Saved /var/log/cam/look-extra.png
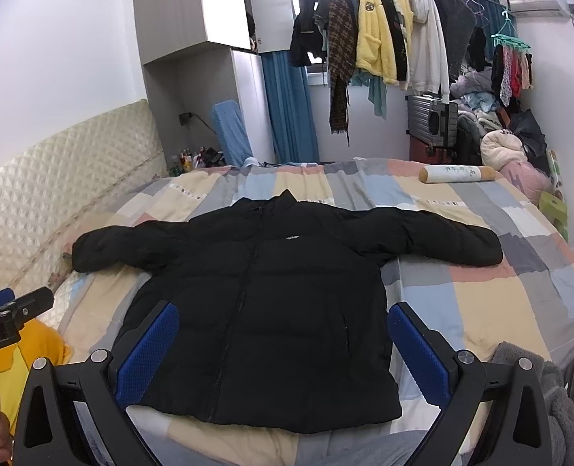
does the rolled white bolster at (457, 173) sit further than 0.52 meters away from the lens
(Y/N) Y.
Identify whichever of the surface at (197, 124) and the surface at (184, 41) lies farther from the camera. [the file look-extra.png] surface at (197, 124)
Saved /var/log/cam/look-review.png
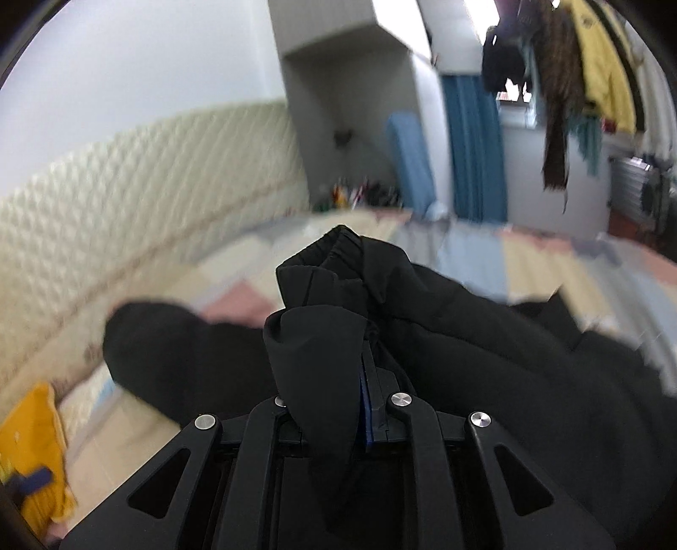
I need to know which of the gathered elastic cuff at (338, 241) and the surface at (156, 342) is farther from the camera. surface at (156, 342)
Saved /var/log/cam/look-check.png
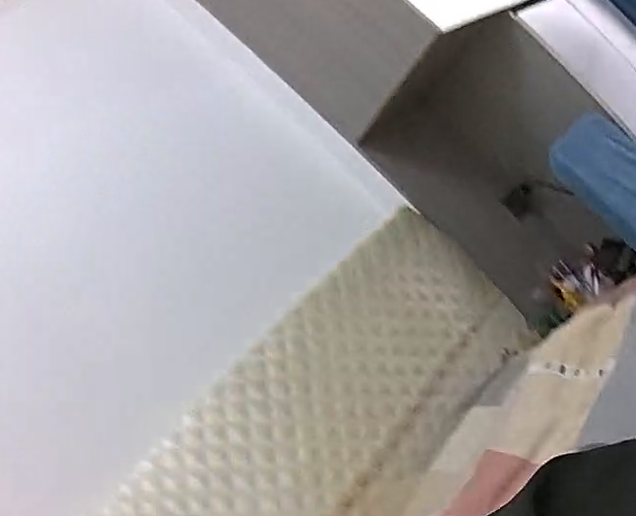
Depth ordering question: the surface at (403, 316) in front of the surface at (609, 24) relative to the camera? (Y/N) Y.
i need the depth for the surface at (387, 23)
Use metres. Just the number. 1.344
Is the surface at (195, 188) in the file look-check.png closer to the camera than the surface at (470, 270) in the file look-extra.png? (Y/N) N.
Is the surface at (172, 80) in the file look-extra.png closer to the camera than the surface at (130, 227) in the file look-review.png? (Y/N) N.
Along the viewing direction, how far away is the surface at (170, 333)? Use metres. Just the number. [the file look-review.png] 0.280
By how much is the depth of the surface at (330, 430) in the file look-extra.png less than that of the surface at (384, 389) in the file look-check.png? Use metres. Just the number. 0.956
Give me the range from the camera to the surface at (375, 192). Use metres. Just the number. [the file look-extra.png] 0.832
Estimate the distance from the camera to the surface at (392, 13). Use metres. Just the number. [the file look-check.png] 1.322
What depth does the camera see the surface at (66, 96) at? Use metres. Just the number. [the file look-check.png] 1.456
